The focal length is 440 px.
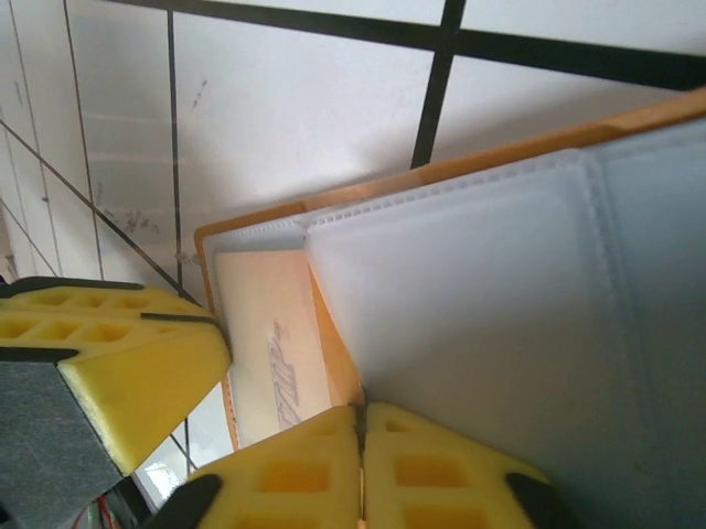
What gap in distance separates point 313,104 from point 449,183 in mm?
43

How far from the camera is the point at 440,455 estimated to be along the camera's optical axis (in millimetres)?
69

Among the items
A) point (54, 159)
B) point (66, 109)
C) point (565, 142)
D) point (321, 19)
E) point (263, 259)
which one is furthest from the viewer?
point (54, 159)

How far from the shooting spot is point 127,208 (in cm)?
19.5

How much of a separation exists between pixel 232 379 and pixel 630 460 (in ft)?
0.375

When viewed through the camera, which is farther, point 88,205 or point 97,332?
point 88,205

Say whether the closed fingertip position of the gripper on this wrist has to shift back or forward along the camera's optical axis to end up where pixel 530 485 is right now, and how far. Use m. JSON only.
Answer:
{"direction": "back", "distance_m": 0.034}

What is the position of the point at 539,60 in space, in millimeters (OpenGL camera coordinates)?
(27, 30, -62)

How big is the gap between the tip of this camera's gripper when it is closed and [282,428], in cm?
3.9

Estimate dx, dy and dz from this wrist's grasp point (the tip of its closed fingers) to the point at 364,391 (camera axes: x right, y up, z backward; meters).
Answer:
(0.000, 0.008, 0.000)

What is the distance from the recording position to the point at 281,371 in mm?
116

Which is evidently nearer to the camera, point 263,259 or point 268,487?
point 268,487

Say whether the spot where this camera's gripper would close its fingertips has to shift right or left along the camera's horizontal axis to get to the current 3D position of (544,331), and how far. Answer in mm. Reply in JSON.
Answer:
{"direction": "right", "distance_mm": 26}

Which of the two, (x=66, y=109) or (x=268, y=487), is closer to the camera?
(x=268, y=487)

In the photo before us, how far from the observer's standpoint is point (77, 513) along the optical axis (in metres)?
0.111

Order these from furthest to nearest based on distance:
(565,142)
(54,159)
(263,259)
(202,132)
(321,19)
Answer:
(54,159) → (202,132) → (263,259) → (321,19) → (565,142)

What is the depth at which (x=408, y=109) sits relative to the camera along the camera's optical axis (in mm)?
79

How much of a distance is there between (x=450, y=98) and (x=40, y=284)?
138 millimetres

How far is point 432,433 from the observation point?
0.075 metres

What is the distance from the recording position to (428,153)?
0.259ft

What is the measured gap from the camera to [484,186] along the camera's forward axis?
0.065 m

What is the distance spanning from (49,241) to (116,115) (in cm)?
21.1

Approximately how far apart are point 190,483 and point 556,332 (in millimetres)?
57

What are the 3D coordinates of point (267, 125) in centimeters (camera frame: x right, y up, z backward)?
(-2.1, 3.6, -11.0)

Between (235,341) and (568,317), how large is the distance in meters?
0.100

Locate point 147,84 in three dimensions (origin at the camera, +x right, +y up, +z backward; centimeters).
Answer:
(-7.2, 6.5, -15.1)

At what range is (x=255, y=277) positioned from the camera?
117 mm
